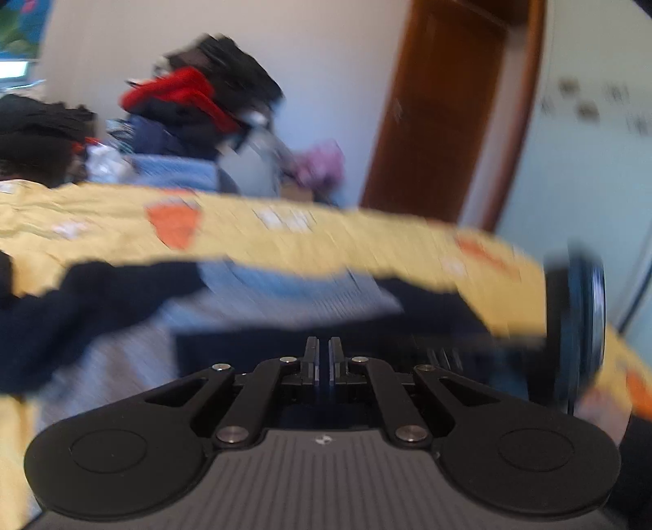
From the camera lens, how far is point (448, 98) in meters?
1.93

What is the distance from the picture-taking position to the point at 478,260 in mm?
556

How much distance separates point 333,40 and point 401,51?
19.64 inches

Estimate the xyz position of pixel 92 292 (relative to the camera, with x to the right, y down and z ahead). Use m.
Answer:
(-0.205, 0.019, 0.213)

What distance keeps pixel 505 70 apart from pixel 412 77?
0.89 metres

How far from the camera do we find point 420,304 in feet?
1.11

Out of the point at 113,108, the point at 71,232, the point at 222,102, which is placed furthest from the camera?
the point at 113,108

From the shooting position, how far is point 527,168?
105.8 cm

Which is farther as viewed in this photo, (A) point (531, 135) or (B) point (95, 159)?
(A) point (531, 135)

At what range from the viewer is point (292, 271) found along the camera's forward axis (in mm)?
359

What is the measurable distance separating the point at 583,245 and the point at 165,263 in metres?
1.18

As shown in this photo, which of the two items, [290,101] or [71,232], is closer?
[71,232]

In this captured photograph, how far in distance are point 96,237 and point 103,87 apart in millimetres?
2436

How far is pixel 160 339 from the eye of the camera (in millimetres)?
209

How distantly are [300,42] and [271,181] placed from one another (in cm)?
110.6

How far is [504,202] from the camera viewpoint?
3.915 ft

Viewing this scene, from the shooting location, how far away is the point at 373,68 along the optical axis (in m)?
1.84

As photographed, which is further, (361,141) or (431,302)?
(361,141)

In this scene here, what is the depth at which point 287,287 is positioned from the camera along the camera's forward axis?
0.31 metres

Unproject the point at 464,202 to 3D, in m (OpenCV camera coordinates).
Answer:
(1.209, -0.584, 2.361)

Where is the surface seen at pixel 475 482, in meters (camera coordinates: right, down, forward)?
(0.028, 0.039, 0.041)

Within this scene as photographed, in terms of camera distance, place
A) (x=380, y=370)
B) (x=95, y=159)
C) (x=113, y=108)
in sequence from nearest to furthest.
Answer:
(x=380, y=370), (x=95, y=159), (x=113, y=108)

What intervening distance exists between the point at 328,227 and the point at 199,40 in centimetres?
179.3
